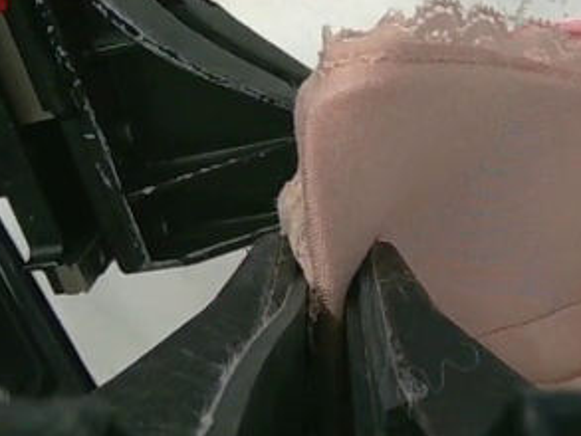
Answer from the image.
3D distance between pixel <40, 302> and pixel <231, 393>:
41 cm
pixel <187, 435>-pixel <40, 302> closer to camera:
pixel <187, 435>
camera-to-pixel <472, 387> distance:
8 cm
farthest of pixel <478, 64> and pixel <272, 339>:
pixel <478, 64>
